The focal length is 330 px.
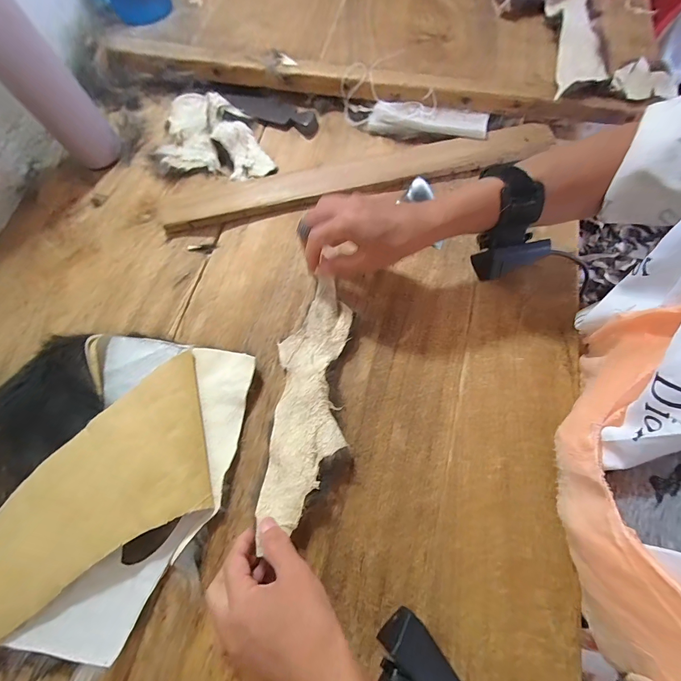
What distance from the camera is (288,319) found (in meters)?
0.36

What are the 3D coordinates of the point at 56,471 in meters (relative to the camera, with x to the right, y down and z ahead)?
(-0.245, 0.113, 0.284)

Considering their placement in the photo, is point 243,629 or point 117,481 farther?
point 117,481

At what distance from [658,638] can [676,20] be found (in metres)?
0.85

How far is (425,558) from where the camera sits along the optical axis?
282 mm

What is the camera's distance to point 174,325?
0.37m

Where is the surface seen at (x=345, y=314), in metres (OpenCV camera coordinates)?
(0.006, -0.026, 0.342)

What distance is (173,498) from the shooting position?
0.911 ft

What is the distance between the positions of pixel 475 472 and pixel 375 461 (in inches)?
3.69

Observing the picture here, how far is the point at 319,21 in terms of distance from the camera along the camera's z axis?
0.48m

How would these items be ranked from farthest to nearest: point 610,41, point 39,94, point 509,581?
point 610,41 > point 39,94 > point 509,581

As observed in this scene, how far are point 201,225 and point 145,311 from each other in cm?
12.4

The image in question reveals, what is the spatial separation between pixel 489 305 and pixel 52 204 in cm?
56.0

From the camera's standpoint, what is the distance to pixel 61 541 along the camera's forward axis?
0.27 metres

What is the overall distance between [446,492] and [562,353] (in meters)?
0.19

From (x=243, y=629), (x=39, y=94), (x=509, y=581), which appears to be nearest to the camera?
(x=243, y=629)

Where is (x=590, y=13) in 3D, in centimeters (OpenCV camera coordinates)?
(32.6, -42.5, 43.1)

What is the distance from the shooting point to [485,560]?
0.28 metres

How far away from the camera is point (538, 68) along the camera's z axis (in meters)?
0.41

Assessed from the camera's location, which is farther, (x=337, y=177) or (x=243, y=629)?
(x=337, y=177)

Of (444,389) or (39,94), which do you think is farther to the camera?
(39,94)

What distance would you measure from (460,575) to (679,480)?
0.581 ft

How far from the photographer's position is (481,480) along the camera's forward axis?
300 mm
